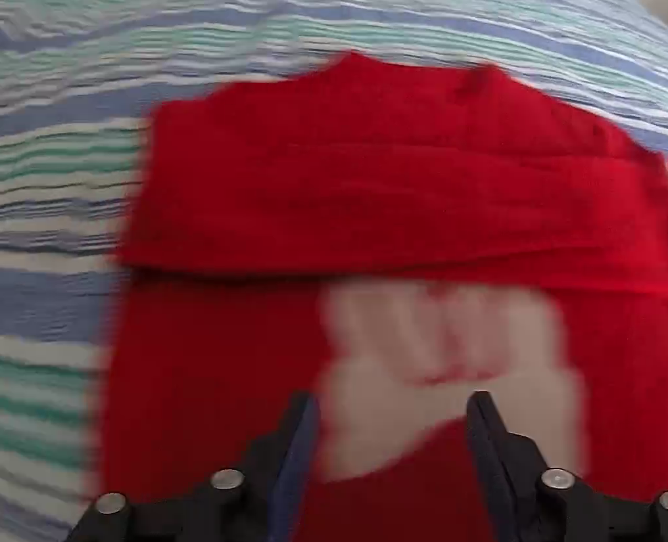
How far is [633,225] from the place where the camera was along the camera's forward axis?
0.767 feet

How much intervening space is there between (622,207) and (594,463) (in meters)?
0.20

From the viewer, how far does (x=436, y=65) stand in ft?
1.17

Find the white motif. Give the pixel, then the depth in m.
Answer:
(446,349), 0.186 m

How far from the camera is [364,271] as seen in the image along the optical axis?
213mm

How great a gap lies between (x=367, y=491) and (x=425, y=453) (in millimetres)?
30

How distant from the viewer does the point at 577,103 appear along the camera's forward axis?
1.100 ft

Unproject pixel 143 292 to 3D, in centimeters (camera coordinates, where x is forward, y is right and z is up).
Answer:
(20.5, -10.6, -1.0)

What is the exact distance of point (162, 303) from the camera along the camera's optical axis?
200mm

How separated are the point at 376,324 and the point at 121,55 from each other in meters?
0.44

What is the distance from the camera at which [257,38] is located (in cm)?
39.4

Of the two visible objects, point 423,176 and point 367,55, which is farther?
point 367,55

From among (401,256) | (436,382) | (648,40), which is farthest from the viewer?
(648,40)

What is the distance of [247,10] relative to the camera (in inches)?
17.82

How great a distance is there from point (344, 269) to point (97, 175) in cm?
21.1

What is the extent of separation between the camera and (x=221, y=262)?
0.698 feet

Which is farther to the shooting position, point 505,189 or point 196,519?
point 505,189

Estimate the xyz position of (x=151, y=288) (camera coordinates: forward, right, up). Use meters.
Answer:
(0.207, -0.101, -0.008)
